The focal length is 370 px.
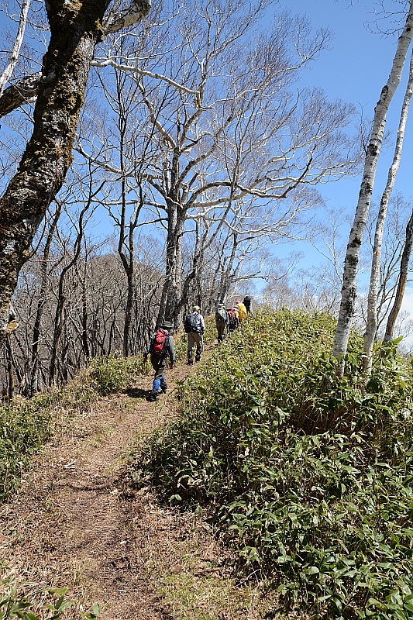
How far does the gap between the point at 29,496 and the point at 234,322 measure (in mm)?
10460

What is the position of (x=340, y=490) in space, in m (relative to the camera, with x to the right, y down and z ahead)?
(1.34, 1.80, 3.67)

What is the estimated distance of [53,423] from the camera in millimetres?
7137

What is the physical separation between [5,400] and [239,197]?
1140 cm

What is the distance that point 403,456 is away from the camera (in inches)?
167

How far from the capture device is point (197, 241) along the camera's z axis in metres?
24.3

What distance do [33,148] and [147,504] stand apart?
4189 millimetres

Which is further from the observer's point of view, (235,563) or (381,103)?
(381,103)

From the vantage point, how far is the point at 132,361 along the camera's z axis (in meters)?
11.2

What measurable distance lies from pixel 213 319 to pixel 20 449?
60.2 feet

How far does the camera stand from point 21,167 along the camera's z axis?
2.68 meters

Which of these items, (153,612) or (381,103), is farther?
(381,103)

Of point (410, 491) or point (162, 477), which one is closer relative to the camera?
point (410, 491)

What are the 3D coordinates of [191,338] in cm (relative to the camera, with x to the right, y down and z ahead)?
(-49, 89, 1160)

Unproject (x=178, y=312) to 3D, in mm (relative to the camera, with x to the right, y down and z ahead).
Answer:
(-1201, 117, 15867)

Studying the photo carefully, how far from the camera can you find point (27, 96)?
151 inches

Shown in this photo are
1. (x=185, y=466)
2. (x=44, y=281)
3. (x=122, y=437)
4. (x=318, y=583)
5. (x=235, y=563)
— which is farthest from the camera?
(x=44, y=281)

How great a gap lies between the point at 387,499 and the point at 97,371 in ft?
25.3

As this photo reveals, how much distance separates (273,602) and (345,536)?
0.84 metres

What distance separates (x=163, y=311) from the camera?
1400 cm

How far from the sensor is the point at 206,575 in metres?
3.53

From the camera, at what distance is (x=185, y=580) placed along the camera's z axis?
3.47m

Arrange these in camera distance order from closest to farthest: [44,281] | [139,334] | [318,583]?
[318,583], [44,281], [139,334]
